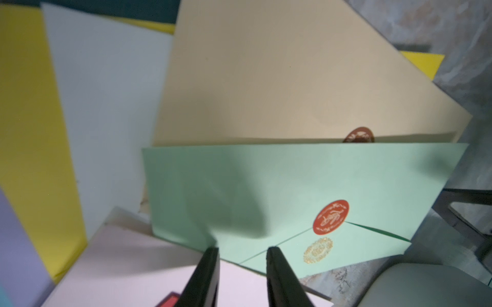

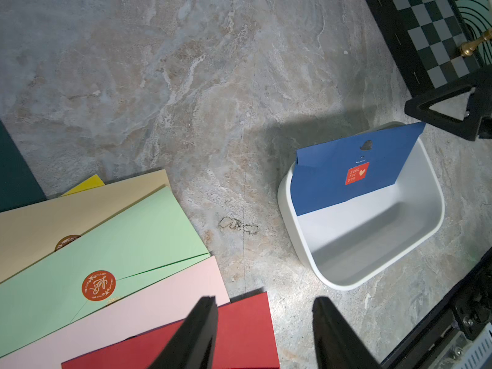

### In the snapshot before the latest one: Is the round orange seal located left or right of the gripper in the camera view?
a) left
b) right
b) right

